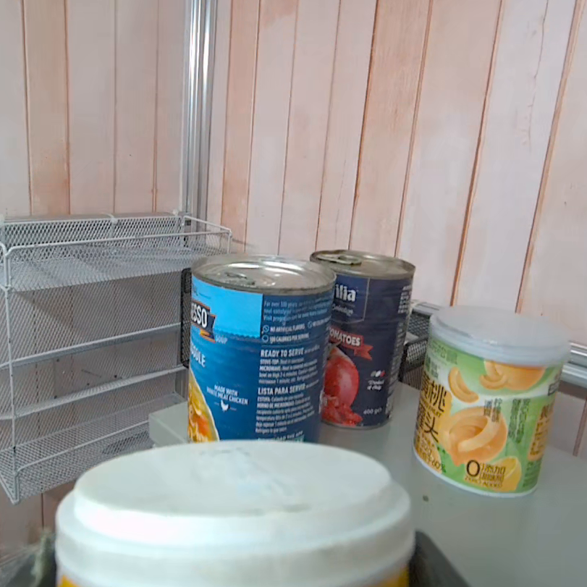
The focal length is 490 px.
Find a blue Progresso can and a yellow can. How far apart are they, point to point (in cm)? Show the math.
Blue Progresso can: at (262, 300), depth: about 24.7 cm
Yellow can: at (233, 554), depth: about 6.6 cm
Offset in the image plane: about 3.1 cm
Depth offset = 24.7 - 6.6 = 18.1 cm
Straight-line distance = sqrt(offset in the image plane^2 + depth offset^2) = sqrt(3.1^2 + 18.1^2) = 18.4 cm
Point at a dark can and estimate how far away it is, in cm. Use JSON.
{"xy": [363, 336], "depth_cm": 32.4}
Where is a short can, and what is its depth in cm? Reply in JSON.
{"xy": [499, 355], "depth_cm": 26.5}
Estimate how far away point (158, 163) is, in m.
0.767
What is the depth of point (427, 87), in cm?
54.4
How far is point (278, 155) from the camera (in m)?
0.701
